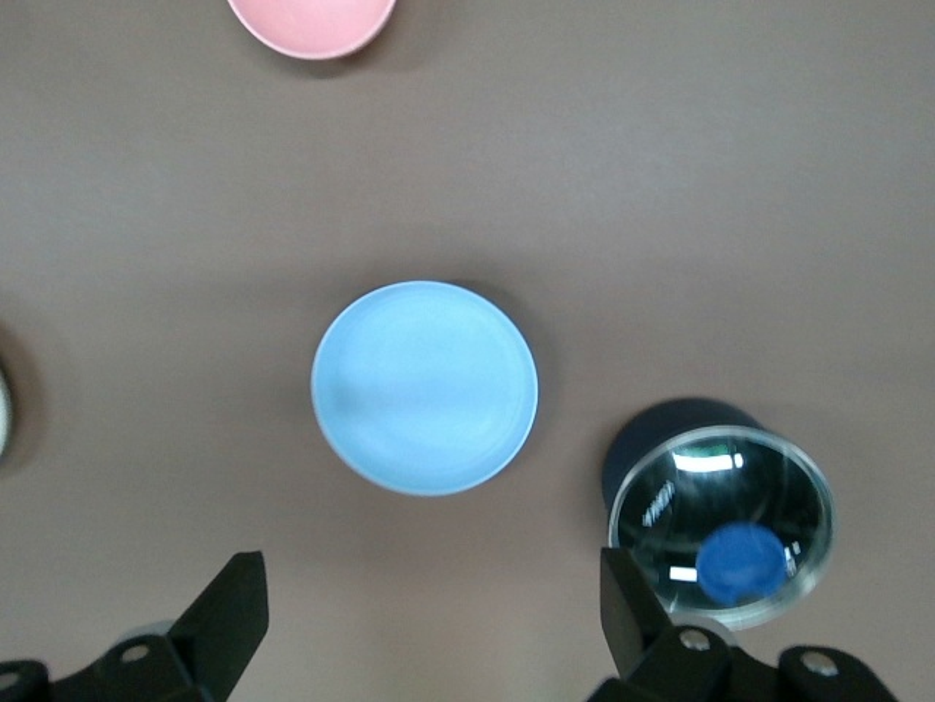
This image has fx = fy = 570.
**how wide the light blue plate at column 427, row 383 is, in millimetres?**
199 mm

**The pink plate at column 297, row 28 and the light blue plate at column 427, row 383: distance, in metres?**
0.310 m

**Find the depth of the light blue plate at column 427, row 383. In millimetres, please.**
514 mm

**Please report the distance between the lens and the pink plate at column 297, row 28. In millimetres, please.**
445 mm

